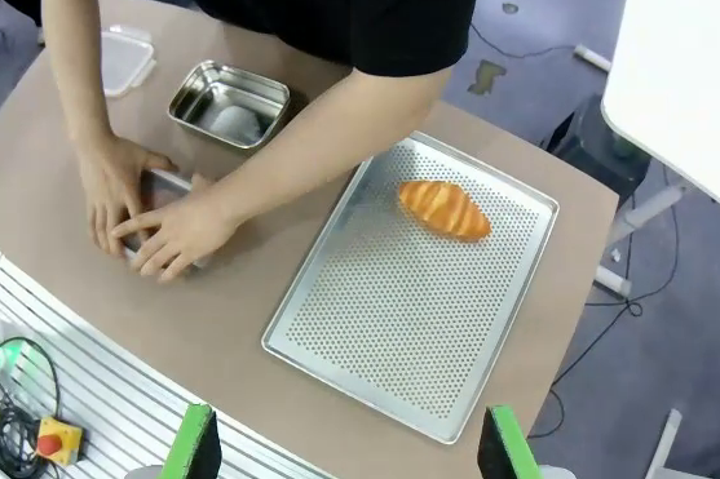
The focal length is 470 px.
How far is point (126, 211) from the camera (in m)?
0.62
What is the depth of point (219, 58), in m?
0.76
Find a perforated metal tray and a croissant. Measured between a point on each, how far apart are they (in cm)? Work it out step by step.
Perforated metal tray: at (394, 313), depth ≈ 66.1 cm
Croissant: at (444, 207), depth ≈ 64.3 cm
Offset in the image plane ≈ 16.4 cm
Depth offset = 66.1 − 64.3 = 1.8 cm
Distance = √(offset in the image plane² + depth offset²) = √(16.4² + 1.8²) = 16.5 cm
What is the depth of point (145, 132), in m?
0.74
